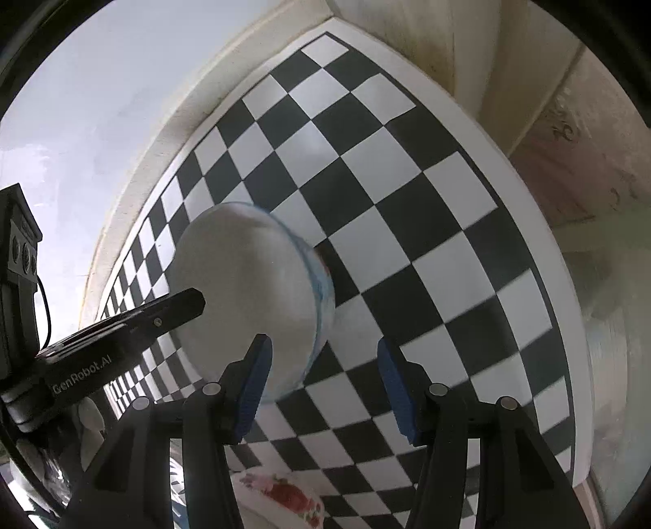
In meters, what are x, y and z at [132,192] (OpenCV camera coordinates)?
(-0.257, -0.112, 0.257)

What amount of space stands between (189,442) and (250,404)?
0.100ft

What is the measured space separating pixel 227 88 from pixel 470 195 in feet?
0.841

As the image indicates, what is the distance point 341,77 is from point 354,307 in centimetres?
19.0

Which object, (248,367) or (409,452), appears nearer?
(248,367)

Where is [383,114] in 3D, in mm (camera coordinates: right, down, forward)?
(45, -120, 156)

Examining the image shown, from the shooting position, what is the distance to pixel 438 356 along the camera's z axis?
0.520ft

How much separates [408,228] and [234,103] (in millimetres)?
215

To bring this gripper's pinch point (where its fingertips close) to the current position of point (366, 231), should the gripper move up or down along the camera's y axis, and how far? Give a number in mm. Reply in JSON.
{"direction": "up", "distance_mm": 67}

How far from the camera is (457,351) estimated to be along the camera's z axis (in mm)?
153

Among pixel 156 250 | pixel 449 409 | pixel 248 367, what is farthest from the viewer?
pixel 156 250

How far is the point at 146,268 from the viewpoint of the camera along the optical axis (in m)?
0.287

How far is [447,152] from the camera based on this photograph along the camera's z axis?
14.3 cm

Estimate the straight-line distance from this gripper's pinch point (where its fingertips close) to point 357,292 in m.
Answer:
0.059

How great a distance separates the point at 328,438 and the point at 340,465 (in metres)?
0.039

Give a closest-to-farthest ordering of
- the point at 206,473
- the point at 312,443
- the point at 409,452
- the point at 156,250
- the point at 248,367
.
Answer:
1. the point at 206,473
2. the point at 248,367
3. the point at 409,452
4. the point at 312,443
5. the point at 156,250

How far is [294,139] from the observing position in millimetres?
185

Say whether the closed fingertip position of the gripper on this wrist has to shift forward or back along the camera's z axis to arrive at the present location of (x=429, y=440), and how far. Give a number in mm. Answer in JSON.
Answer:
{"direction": "back", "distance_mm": 68}

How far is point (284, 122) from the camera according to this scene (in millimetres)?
188

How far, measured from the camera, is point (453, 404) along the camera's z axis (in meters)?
0.064

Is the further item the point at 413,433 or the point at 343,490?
the point at 343,490

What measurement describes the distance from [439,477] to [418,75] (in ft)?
0.761

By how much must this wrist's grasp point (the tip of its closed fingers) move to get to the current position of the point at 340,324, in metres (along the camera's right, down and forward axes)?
(0.012, -0.001, 0.056)

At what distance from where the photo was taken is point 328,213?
18.1 centimetres

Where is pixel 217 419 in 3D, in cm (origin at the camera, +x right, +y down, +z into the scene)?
(-3.2, 4.4, 6.4)

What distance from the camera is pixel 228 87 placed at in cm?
20.2
